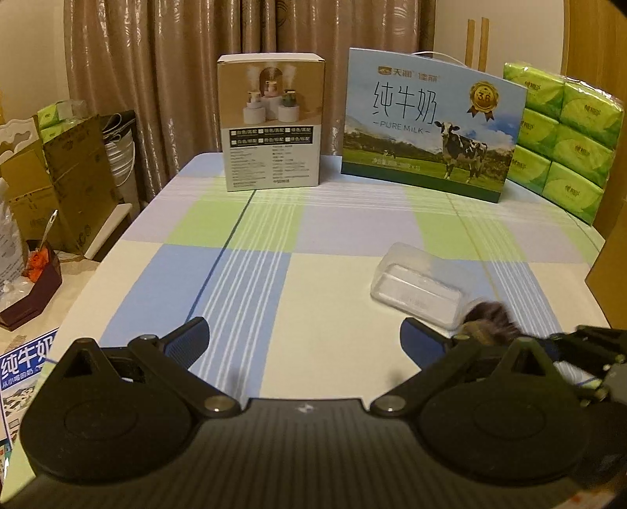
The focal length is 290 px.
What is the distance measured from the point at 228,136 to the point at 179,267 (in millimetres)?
178

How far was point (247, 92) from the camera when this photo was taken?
0.314 metres

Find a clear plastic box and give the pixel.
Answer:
(419, 290)

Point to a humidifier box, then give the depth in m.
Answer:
(272, 121), 0.343 m

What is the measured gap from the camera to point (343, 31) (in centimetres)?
93.6

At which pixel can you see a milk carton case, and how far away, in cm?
(431, 129), 37.0 cm

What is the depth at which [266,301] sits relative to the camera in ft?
0.806

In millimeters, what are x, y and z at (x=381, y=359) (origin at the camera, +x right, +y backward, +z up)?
(55, -202, -81)

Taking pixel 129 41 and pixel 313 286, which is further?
pixel 129 41

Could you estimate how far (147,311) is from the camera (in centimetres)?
22.8

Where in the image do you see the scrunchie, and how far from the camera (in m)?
[490,313], 0.176 m

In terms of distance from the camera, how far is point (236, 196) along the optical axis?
0.385 meters

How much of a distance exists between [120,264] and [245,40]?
110.6 cm

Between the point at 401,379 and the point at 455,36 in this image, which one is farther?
the point at 455,36

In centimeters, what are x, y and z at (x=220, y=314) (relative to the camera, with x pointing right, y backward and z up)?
(-7.1, -23.2, -5.3)

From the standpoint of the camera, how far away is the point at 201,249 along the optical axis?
0.971 feet

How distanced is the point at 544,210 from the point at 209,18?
51.59 inches

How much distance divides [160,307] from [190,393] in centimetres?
19.7

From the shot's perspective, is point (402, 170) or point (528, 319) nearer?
point (528, 319)

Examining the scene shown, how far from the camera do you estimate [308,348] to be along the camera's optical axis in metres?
0.210

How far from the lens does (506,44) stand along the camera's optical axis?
1.643 ft
